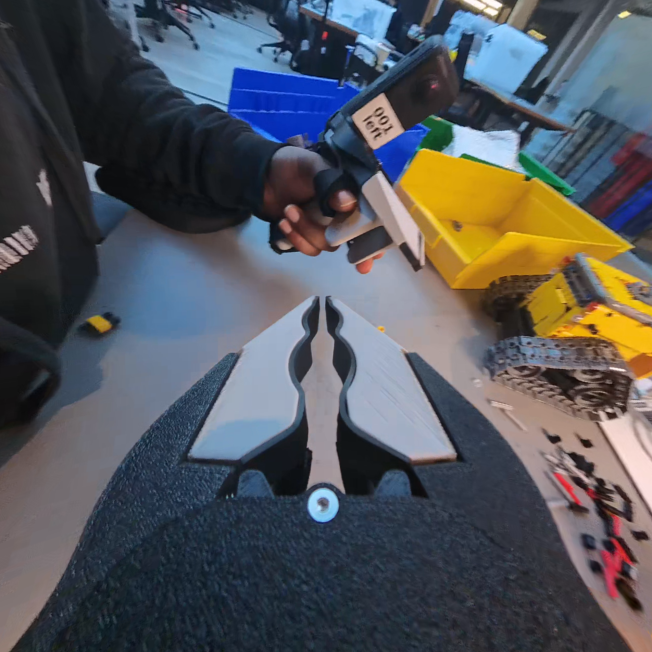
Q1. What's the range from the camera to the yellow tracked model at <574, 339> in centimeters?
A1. 27.4 centimetres

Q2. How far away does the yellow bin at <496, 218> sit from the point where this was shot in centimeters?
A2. 56.6 centimetres

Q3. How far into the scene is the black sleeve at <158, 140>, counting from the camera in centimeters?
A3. 27.6 centimetres

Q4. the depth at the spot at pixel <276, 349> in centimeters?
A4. 9.7 centimetres

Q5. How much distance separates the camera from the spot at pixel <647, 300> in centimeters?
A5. 25.8 centimetres

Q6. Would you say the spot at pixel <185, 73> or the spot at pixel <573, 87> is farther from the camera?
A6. The spot at pixel <573, 87>

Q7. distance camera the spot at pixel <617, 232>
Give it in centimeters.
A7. 354.0 centimetres

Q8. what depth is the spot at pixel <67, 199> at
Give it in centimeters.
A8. 19.4 centimetres

